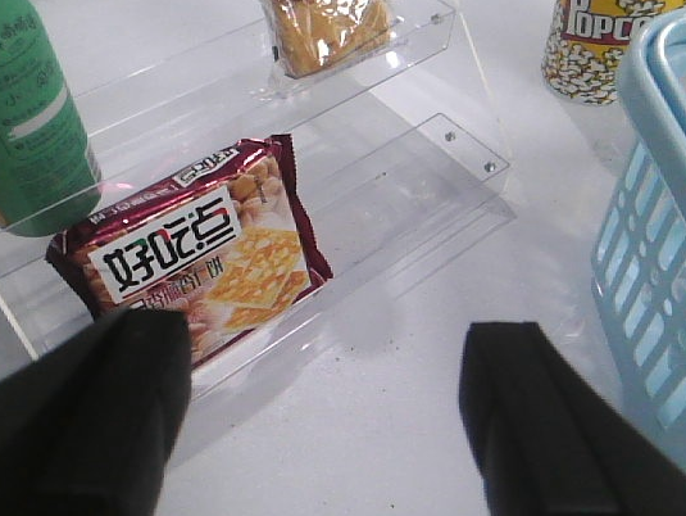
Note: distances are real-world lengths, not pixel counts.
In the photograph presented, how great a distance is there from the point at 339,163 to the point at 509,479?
453mm

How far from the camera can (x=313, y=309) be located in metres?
0.441

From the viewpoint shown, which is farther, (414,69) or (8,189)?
(414,69)

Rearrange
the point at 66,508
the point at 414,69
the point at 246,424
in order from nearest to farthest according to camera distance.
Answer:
1. the point at 66,508
2. the point at 246,424
3. the point at 414,69

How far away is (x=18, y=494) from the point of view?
0.073 m

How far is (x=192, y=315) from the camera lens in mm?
369

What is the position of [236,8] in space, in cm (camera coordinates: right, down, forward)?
(-11.3, -26.5, 65.4)

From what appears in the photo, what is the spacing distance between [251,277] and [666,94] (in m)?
0.244

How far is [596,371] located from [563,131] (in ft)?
0.750

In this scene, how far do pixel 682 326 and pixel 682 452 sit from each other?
7.8 cm

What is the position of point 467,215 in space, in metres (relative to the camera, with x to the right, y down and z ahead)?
(0.098, -0.034, 0.495)

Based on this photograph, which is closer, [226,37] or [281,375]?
[281,375]

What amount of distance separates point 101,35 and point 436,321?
1.477 feet

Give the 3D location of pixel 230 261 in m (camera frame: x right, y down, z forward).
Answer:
(-0.066, 0.002, 0.368)

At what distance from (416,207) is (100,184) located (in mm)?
247

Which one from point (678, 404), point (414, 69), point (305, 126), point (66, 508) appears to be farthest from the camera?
point (414, 69)

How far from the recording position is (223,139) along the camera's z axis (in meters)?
0.533

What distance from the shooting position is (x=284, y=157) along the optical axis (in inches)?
14.60

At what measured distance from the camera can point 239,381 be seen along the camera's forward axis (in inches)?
16.14

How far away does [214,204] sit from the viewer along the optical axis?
344 millimetres

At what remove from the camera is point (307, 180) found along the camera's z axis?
20.28 inches

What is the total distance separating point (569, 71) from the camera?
554 mm
